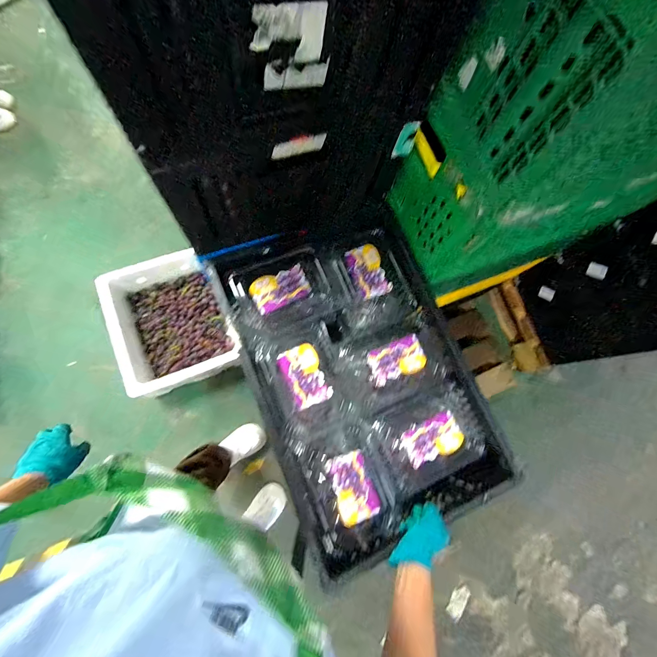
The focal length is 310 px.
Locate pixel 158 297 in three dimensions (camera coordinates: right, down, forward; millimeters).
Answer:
(-721, -131, 1315)

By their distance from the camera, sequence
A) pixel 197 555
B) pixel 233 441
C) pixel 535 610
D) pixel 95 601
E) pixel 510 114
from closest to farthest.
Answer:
pixel 95 601 → pixel 197 555 → pixel 510 114 → pixel 233 441 → pixel 535 610

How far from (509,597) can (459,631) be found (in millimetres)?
286

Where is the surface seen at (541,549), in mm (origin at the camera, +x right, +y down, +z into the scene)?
(1011, 1051, 1472)

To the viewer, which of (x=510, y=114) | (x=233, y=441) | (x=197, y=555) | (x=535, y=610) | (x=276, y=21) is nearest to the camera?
(x=197, y=555)

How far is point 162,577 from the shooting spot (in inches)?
7.74

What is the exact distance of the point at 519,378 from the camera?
1612 millimetres

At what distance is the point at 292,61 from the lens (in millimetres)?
330

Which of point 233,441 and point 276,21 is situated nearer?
point 276,21

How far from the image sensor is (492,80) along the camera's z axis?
0.385m

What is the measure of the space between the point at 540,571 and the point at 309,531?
161.1cm

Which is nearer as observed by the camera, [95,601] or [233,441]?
[95,601]

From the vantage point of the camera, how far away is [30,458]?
462mm

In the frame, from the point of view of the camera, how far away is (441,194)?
1.689ft

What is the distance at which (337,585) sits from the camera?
496 millimetres

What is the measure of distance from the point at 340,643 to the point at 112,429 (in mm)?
1251

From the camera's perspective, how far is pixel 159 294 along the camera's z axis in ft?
4.318

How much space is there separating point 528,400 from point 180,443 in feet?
5.475

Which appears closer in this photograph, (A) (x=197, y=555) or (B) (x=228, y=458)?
(A) (x=197, y=555)

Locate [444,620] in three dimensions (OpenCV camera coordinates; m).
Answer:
(0.495, 1.240, 1.315)

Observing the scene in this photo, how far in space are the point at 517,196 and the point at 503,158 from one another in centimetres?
5.3

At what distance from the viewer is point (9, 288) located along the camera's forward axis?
4.619 ft

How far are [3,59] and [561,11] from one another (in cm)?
220.5
